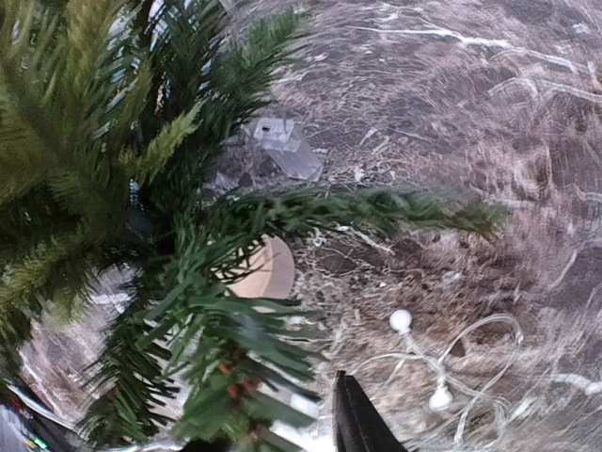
Is pixel <302, 326> in front of pixel <460, 323>, as seen from the camera? Reply YES or NO.

NO.

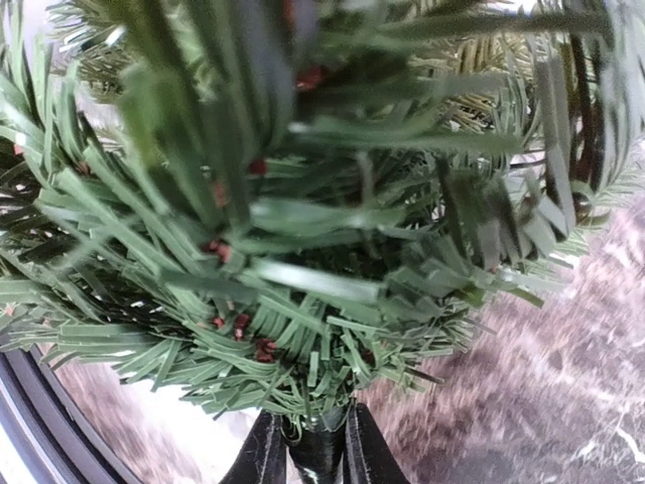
Is pixel <152, 438> in front of pixel <270, 351>, as seen from the camera? Reply YES or NO.

NO.

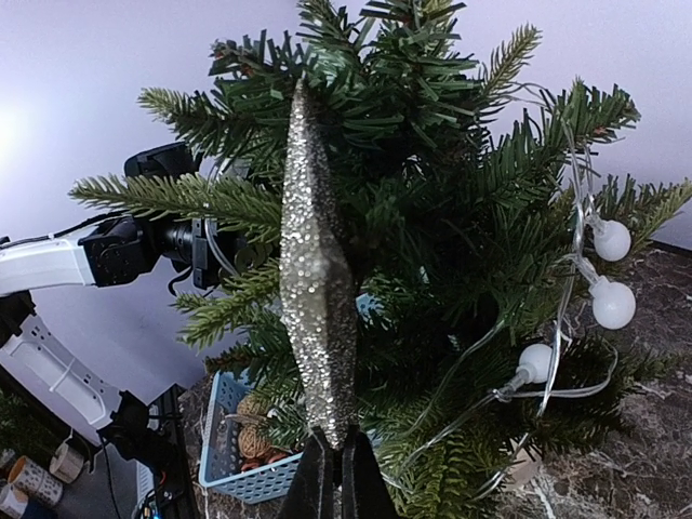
Is pixel <311, 346> in front of pixel <87, 112>, as seen from the camera? Reply YES or NO.

YES.

